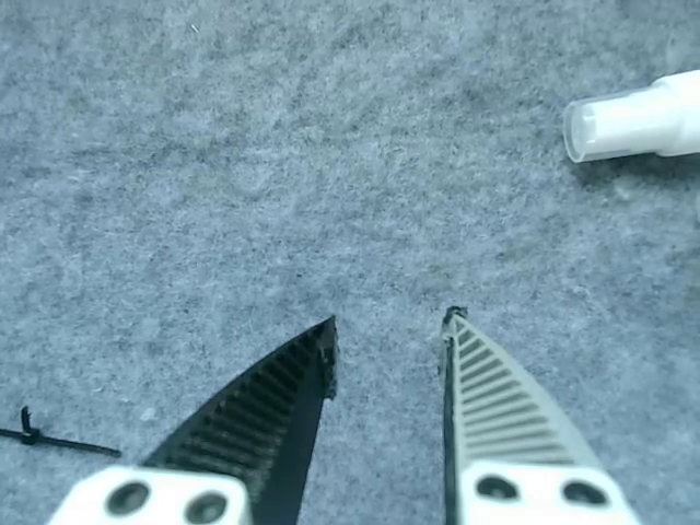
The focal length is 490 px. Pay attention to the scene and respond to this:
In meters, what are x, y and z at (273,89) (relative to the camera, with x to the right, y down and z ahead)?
(-0.025, -0.060, 0.170)

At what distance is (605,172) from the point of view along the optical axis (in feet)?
0.510

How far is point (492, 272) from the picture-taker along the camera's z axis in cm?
16.0

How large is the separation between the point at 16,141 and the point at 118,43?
0.053 meters

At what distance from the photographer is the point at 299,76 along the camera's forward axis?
0.169m

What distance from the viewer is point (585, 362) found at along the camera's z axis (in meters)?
0.156

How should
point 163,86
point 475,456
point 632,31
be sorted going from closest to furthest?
point 475,456
point 632,31
point 163,86

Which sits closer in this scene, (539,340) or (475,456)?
(475,456)

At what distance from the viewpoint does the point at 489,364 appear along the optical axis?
110 mm

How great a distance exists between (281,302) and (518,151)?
3.64 inches

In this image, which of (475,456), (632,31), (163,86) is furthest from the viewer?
(163,86)

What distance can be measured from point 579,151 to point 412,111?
0.053 m

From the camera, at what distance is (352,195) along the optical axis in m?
0.166

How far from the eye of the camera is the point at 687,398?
152 millimetres

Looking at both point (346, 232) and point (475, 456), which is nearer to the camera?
point (475, 456)

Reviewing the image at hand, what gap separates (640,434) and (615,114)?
3.84 inches

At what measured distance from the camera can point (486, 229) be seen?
0.160 meters

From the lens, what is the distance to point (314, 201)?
0.168 m

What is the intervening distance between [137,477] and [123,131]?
138 mm

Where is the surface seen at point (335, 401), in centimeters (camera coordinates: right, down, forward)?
(-0.4, 4.7, 16.7)

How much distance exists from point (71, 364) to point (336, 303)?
0.328 feet

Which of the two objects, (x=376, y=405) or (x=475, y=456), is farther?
(x=376, y=405)

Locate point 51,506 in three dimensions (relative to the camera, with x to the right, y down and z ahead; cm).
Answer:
(-10.9, 9.0, 18.1)
